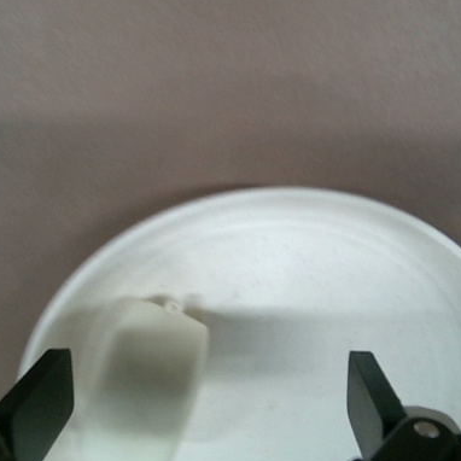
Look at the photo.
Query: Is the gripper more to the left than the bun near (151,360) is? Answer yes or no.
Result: no
